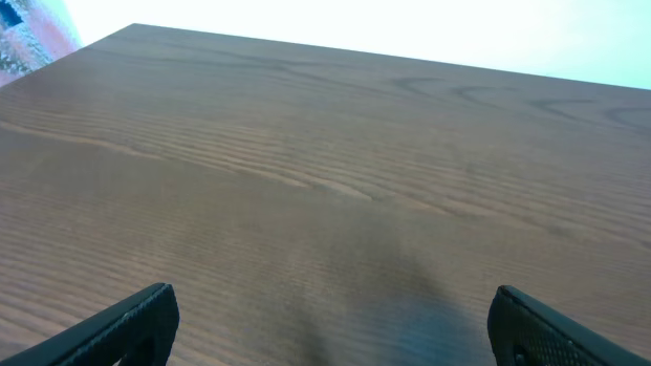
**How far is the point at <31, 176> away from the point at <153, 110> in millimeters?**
147 mm

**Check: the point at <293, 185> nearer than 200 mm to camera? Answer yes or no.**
No

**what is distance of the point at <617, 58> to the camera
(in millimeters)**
515 mm

